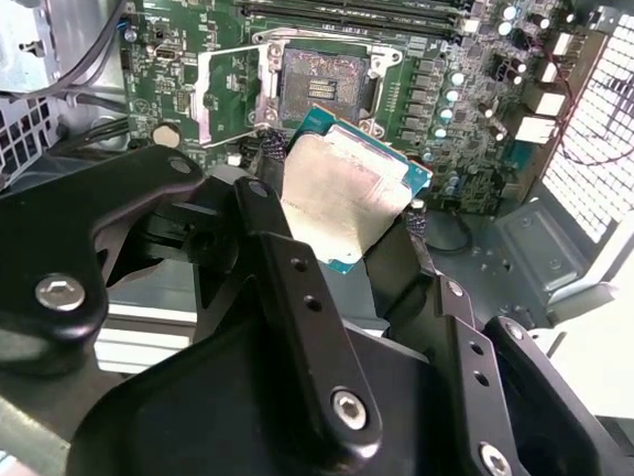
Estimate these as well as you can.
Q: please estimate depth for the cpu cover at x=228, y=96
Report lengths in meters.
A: 0.31 meters
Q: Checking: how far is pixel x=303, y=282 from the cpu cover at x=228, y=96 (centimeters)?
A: 26 centimeters
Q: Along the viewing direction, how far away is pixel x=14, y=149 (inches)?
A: 11 inches
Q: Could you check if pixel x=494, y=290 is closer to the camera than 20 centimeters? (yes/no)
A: no
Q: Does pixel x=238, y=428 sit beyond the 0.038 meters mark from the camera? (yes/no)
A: yes
